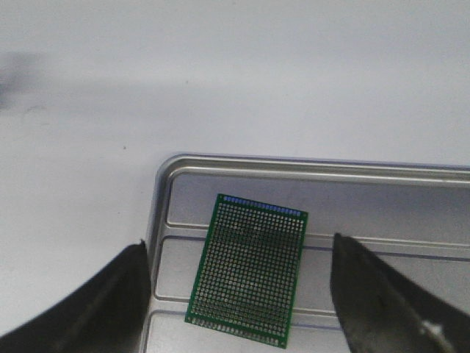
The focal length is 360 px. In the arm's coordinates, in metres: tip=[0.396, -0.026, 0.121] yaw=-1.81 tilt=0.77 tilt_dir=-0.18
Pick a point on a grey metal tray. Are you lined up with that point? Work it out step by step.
Grey metal tray: at (408, 212)
Going straight down, the gripper lands at: (253, 294)
Offset right in the picture ≈ 0.100 m
Offset up in the picture ≈ 0.047 m
Picture right, in the arm's axes = (cos(yaw), sin(yaw)) = (cos(-1.81), sin(-1.81)) = (-0.237, -0.972)
Picture up, in the arm's axes = (-sin(yaw), cos(yaw)) = (0.972, -0.237)
Move = offset right * picture right + offset up * picture up = 0.100 * (-0.237, -0.972) + 0.047 * (0.972, -0.237) = (0.022, -0.108) m
Target = tip + move = (0.396, -0.026) + (0.022, -0.108) = (0.418, -0.134) m
Length of the move = sqrt(0.022^2 + (-0.108)^2) = 0.110 m
Lined up (within 0.02 m)? 0.110 >= 0.02, so no
